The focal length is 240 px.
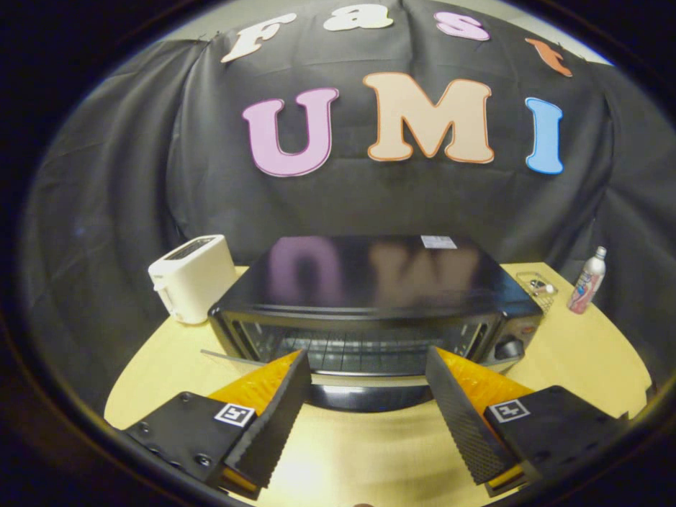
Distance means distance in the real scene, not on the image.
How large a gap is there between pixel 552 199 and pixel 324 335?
0.798 m

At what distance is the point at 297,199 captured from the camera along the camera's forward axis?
0.677 meters

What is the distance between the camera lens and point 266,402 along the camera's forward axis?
0.262 ft

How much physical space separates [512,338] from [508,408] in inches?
6.24

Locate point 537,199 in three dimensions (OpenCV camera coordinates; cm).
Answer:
(60.2, -20.8, 51.8)

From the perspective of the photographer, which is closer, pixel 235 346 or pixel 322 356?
pixel 235 346

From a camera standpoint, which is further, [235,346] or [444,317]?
[235,346]

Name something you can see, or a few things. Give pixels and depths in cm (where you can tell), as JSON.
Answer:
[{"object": "wire rack", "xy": [357, 352]}, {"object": "white toaster", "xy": [191, 276], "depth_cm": 41.5}, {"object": "toaster oven", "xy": [375, 305], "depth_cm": 19.0}, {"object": "small clear container", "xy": [537, 286]}, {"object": "dark door handle", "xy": [368, 395]}, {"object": "spray bottle", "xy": [587, 280]}]

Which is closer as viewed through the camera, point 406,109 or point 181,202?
point 406,109

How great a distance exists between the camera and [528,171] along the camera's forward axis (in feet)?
1.606

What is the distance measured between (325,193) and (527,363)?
0.667 meters

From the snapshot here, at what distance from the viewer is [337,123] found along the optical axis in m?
0.554

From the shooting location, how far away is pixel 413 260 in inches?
10.57

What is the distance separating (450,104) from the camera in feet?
1.502

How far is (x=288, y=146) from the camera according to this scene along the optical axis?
612 mm

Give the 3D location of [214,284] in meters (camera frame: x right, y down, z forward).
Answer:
(-0.290, 0.078, 0.494)

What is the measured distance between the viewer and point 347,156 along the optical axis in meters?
0.592

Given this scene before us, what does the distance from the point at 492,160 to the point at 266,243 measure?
2.478 ft
